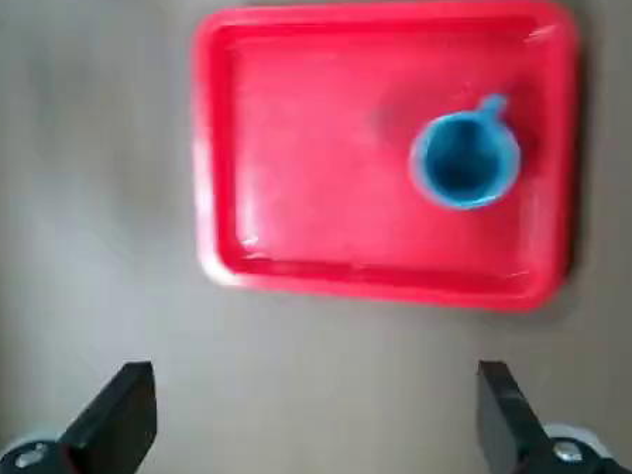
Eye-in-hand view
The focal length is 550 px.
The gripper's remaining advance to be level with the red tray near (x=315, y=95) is 37 cm.
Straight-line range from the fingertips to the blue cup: 36 cm.
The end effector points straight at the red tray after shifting 3 cm left and 9 cm up.
